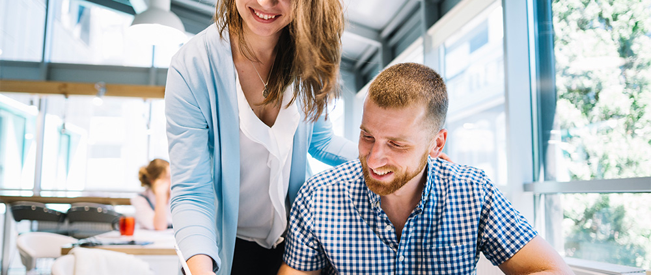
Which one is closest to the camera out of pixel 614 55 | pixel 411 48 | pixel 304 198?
pixel 304 198

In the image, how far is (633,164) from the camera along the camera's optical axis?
86.0 inches

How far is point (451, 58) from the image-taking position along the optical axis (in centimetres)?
438

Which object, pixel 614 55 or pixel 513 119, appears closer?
pixel 614 55

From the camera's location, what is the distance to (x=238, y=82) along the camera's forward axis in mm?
1178

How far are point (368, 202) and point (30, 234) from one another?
11.0ft

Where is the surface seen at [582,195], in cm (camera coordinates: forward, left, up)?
(260, -140, -31)

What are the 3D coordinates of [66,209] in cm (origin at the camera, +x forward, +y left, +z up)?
(676, 365, -101)

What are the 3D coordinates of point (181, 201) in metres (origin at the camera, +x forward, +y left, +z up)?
(1.11, 0.33, -0.15)

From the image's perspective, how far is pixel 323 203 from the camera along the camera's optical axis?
4.29ft

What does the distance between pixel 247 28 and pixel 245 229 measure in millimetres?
565

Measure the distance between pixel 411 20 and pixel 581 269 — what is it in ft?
11.8

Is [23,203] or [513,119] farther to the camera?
[23,203]

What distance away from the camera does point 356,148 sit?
5.20 feet

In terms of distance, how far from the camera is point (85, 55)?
7.45m

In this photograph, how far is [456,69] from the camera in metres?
4.28

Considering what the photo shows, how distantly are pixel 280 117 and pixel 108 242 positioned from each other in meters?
1.80

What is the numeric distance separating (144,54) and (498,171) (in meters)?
5.89

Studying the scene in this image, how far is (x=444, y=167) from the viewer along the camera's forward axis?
1375mm

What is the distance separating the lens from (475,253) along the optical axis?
4.25 ft

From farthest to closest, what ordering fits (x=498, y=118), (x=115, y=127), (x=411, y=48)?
(x=115, y=127) → (x=411, y=48) → (x=498, y=118)

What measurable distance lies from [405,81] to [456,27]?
314cm

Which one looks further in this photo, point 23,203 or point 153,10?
point 23,203
